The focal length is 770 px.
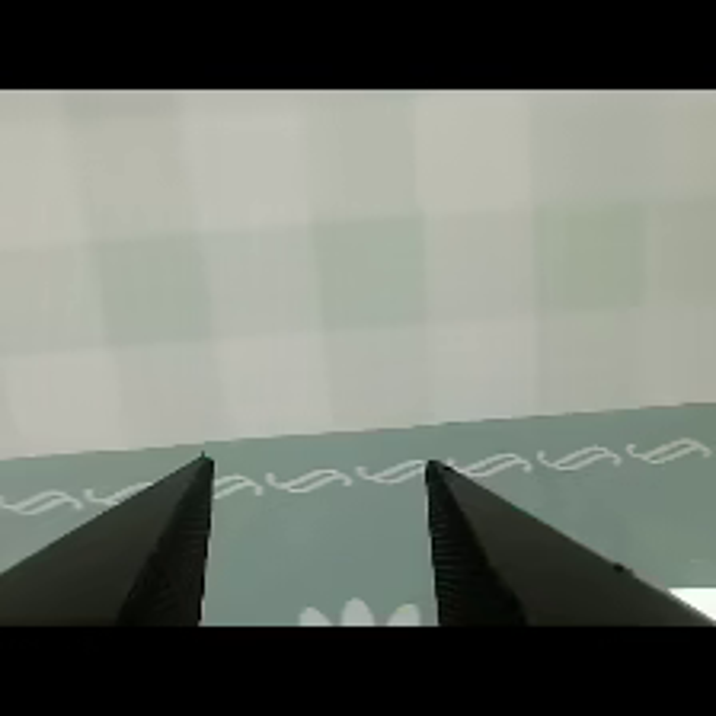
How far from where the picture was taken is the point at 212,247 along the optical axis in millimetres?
271

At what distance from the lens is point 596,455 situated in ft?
0.962

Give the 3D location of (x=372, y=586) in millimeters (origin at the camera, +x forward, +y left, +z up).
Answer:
(306, -15, -86)

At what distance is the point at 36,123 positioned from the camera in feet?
0.847

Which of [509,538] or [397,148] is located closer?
[509,538]

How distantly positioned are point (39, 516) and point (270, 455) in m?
0.094

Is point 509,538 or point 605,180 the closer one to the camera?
point 509,538

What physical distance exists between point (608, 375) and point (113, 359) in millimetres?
183

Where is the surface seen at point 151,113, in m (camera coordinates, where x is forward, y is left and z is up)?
(0.258, 0.061, 0.086)

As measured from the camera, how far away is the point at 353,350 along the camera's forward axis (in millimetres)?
281

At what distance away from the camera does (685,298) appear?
27.7 centimetres

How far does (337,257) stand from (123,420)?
0.101 m

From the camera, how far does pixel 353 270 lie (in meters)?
0.274

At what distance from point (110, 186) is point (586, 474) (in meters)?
0.205

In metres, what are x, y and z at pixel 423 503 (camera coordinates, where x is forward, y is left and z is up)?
(0.298, -0.035, -0.052)

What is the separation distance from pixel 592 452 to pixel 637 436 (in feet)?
0.058

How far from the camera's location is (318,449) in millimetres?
292

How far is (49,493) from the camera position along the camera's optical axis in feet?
0.973

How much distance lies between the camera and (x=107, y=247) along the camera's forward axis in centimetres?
27.1

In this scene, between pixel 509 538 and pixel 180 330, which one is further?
pixel 180 330

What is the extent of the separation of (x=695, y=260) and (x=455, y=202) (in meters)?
0.089
